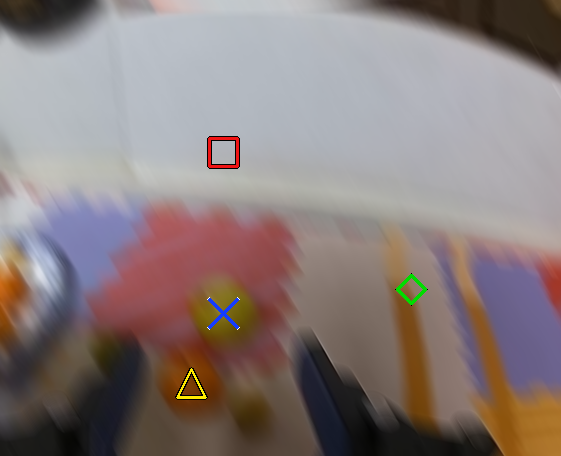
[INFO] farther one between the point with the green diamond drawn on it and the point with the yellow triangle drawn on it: The point with the green diamond drawn on it
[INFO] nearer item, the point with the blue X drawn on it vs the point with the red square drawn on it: The point with the blue X drawn on it
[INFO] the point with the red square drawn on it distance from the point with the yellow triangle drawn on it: 254 mm
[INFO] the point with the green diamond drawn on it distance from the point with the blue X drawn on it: 200 mm
